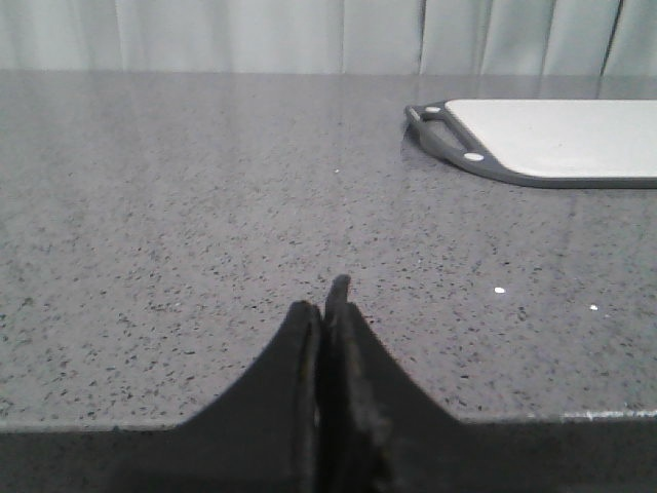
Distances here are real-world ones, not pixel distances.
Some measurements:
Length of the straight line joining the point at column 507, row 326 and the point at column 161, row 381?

That's roughly 151 millimeters.

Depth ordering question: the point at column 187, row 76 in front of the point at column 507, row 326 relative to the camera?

No.

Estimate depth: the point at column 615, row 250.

Looks like 294 millimeters.

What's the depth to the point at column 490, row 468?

60 millimeters, roughly.

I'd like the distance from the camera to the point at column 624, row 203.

Maybe 351 millimeters.

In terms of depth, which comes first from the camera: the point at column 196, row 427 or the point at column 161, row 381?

The point at column 196, row 427 is nearer the lens.

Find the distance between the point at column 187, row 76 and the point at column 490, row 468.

Roughly 723 millimeters.

